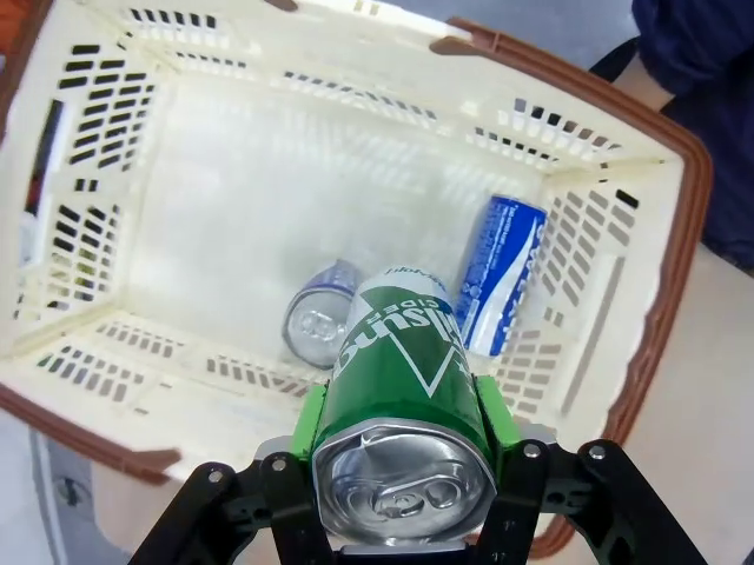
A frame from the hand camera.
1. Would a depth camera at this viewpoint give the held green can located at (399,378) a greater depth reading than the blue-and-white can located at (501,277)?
no
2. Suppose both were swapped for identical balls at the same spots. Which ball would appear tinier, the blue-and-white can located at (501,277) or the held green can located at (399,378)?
the blue-and-white can
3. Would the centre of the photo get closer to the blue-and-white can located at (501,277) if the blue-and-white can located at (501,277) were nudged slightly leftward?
yes
